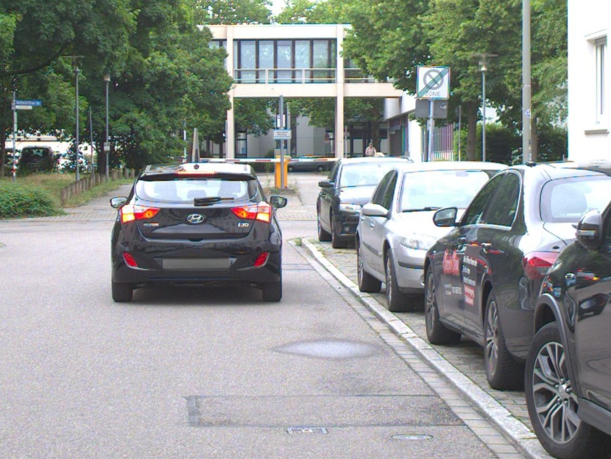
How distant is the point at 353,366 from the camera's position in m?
13.7

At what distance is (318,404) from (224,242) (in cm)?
724

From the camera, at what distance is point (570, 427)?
9.35m

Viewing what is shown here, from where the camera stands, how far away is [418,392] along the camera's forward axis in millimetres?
12149

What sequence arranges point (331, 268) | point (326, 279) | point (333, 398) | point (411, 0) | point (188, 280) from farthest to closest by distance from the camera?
point (411, 0) > point (331, 268) > point (326, 279) > point (188, 280) > point (333, 398)

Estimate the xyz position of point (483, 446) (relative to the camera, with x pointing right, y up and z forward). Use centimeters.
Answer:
(94, -113, 1000)

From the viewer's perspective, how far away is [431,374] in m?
13.4

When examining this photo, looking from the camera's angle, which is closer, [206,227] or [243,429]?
[243,429]

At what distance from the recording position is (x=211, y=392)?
12.2m

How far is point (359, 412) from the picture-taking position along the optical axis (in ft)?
36.6

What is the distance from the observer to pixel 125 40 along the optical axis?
2114 inches

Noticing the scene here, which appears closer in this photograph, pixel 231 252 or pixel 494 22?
pixel 231 252

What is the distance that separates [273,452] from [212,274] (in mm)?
8782

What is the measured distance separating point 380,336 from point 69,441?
6.16 m

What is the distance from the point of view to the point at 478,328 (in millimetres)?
13414

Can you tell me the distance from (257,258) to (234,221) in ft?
1.41

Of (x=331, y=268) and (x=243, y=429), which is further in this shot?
(x=331, y=268)

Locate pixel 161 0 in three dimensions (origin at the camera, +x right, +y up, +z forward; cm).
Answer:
(-454, 718, 5908)

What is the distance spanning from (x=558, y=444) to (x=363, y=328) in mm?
7248

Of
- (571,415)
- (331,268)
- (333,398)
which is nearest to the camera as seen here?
(571,415)

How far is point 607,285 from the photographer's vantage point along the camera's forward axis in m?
8.35

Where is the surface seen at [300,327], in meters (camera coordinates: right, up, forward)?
(-0.05, -0.86, 16.76)

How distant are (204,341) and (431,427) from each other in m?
5.05
